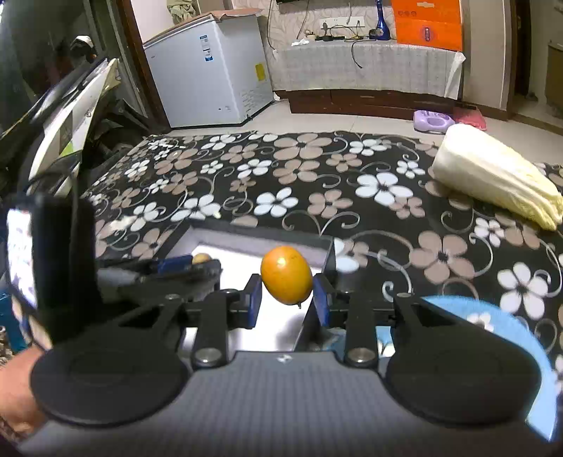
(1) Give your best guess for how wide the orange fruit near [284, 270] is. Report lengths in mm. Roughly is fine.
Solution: 26 millimetres
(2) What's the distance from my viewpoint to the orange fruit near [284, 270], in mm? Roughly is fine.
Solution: 136 millimetres
